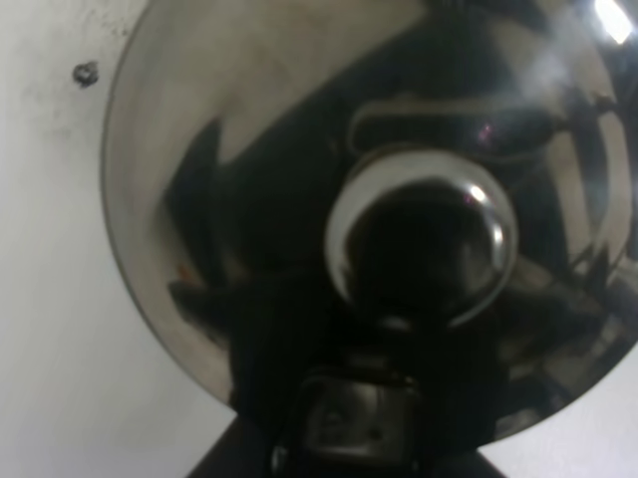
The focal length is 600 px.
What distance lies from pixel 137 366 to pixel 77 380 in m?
0.023

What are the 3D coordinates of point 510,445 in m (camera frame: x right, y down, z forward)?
(0.058, 0.063, 0.190)

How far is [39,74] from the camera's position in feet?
0.635

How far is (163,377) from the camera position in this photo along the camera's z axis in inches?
8.12

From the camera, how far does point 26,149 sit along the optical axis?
0.199 metres

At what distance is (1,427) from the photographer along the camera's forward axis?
0.221 m

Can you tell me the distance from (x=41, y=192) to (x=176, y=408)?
8.5 cm

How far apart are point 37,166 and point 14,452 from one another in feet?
0.345

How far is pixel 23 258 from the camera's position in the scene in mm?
207

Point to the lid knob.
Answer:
[421,243]

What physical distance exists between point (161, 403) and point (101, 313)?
0.122ft

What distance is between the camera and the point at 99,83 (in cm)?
19.1

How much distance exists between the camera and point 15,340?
213 mm

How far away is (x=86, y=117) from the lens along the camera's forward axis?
19.4 centimetres

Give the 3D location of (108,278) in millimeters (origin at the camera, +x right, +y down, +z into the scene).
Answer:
(-72, 12, 203)
